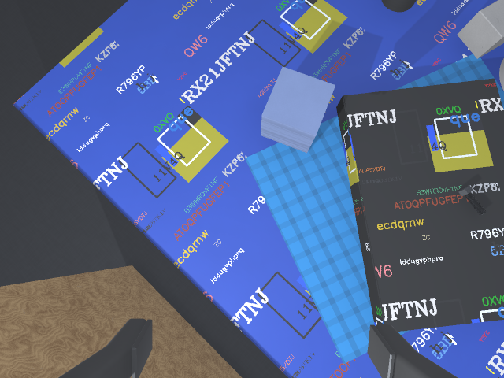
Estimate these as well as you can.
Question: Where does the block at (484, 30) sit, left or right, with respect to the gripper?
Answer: Confirmed: right.

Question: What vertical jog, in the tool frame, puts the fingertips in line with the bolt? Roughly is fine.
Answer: Looks like 0.04 metres up.

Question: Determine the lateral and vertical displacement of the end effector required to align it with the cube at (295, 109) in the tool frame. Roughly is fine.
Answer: Roughly 0.04 metres to the right and 0.12 metres up.

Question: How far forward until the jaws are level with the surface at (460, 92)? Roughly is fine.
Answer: Roughly 0.16 metres ahead of the tips.

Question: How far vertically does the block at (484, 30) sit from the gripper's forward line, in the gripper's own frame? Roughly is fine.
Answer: Roughly 0.19 metres up.

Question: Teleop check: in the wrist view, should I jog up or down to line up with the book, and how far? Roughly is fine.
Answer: Target offset 0.04 metres up.

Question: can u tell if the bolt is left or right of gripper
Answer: Right!

